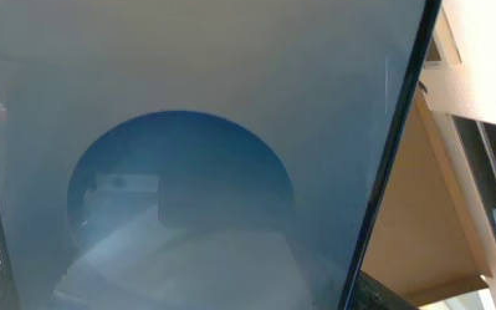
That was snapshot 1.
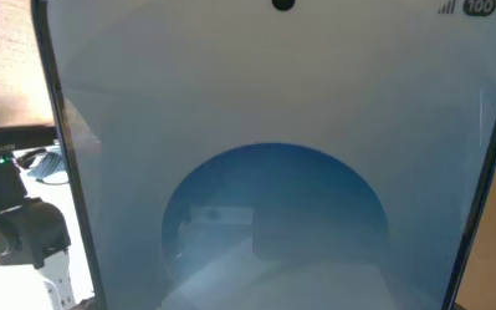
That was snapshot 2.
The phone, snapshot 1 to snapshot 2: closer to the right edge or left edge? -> right edge
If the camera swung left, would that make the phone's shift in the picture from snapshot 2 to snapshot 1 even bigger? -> no
